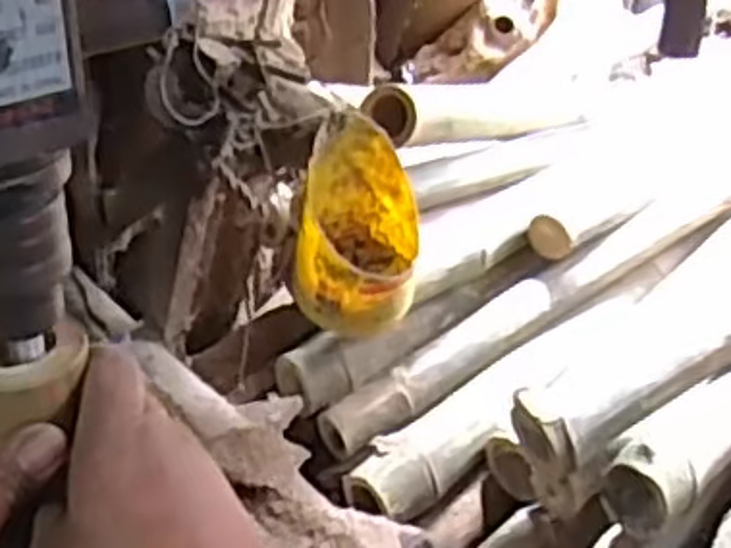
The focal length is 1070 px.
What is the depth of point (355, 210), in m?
0.761
